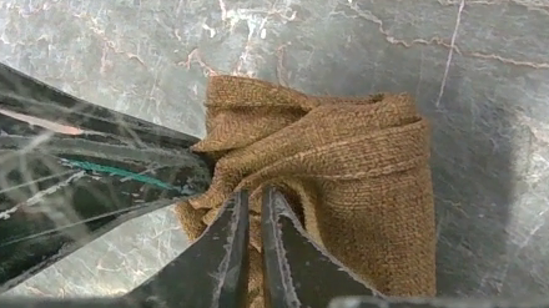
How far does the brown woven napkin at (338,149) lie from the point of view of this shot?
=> ~139 millimeters
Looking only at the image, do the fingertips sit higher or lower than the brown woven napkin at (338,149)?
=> Lower
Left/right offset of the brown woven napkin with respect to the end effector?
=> Right 22 millimeters
